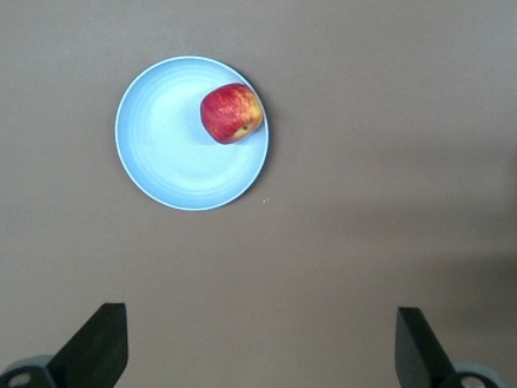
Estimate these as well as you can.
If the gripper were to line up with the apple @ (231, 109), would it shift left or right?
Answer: left
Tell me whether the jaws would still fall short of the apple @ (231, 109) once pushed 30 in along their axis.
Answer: no
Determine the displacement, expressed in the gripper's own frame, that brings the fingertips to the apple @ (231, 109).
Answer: 2.3 in to the left, then 3.5 in up, then 14.8 in forward
